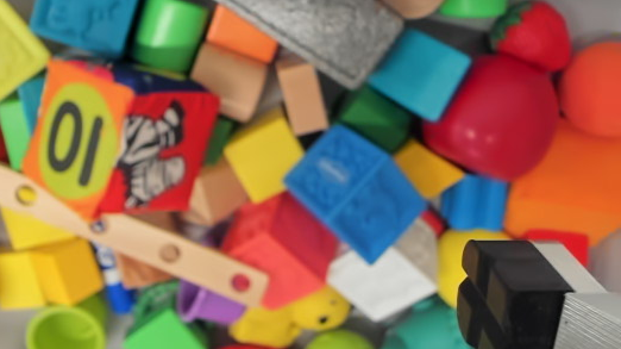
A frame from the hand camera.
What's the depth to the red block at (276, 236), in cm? 37.9cm
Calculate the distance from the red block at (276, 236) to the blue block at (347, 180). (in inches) 2.4in
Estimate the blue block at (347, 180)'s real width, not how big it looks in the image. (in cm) 7.5cm
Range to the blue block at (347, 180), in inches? 14.0in
